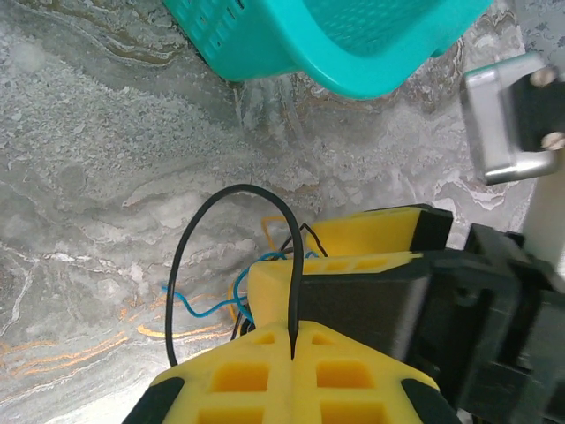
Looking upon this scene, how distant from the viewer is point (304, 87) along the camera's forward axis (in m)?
0.227

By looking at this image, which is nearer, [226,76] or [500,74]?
[500,74]

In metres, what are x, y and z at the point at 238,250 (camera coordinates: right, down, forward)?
(-0.027, 0.022, 0.197)

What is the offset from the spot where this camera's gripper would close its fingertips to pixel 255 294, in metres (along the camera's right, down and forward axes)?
(-0.013, -0.005, 0.035)

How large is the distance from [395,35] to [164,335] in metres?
0.169

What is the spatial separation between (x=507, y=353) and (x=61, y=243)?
172 millimetres

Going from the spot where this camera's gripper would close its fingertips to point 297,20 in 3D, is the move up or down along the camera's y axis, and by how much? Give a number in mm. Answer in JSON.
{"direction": "up", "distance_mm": 88}

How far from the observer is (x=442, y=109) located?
1.013 ft

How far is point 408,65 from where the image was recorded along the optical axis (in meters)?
0.121

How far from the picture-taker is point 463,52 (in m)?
0.330

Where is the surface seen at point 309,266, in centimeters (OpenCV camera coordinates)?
(0.8, 1.9, 12.1)

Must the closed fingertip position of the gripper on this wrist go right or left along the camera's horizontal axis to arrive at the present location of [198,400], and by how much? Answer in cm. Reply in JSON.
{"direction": "left", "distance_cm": 1.6}

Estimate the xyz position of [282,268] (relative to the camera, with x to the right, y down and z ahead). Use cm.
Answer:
(-0.2, 2.0, 12.1)

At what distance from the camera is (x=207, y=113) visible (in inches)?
7.50

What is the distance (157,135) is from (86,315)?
92mm

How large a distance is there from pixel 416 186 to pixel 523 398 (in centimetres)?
20.9

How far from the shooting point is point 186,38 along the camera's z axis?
0.186m

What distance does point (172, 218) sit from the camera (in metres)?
0.178

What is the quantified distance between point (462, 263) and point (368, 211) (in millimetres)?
117

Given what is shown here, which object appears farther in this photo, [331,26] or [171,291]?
[331,26]

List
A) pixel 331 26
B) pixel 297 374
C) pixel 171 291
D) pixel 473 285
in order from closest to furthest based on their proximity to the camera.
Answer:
pixel 297 374, pixel 473 285, pixel 171 291, pixel 331 26

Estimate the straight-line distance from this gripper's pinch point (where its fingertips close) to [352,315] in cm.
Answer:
1.9

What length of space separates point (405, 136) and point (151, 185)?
202 mm

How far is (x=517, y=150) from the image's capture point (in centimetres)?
11.1

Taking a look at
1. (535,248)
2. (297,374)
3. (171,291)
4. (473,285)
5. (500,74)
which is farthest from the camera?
(171,291)

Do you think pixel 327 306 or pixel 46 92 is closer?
pixel 327 306

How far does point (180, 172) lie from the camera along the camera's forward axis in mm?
181
